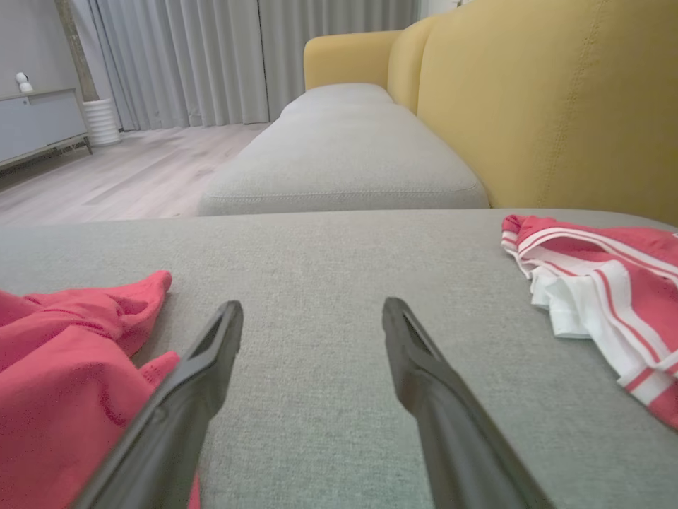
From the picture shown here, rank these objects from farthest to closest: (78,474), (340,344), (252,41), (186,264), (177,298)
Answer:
1. (252,41)
2. (186,264)
3. (177,298)
4. (340,344)
5. (78,474)

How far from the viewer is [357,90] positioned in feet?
6.905

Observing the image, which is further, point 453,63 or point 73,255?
point 453,63

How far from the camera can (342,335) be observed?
0.228m

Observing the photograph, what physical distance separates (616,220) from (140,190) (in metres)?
2.006

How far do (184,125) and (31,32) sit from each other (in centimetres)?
145.3

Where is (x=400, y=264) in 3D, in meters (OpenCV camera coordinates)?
(0.052, 0.009, 0.306)

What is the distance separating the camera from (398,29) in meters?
3.361

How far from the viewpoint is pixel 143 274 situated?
0.975 feet

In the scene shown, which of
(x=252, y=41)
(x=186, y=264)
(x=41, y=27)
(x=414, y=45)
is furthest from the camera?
(x=252, y=41)

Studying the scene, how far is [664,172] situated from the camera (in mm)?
529

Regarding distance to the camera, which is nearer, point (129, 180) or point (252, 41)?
point (129, 180)

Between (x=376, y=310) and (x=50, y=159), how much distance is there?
11.587 ft

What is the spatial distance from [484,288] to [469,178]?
0.447 m

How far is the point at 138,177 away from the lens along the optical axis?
206.6 cm

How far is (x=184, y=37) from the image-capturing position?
331.1cm

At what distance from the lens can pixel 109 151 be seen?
2.843m

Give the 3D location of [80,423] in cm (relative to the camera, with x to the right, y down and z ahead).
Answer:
(-10.8, 7.1, 12.9)

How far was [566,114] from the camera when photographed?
0.520 m

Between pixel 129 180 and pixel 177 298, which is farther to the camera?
pixel 129 180

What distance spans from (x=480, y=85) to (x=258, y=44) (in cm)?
323.9

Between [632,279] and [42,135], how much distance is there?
319.5cm

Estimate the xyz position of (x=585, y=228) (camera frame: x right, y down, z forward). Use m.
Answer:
(0.194, -0.020, 0.290)
